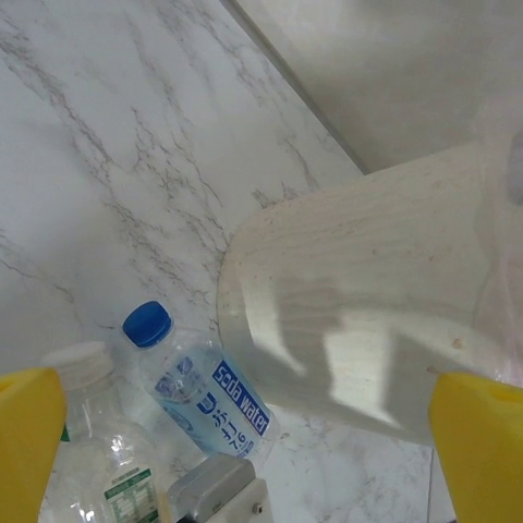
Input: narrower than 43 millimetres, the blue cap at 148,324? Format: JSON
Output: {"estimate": true}
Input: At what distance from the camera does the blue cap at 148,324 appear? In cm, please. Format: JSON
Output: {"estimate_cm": 30.1}
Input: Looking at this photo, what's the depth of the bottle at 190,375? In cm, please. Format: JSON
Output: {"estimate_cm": 30.8}
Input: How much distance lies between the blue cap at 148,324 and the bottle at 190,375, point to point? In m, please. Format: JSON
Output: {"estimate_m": 0.048}
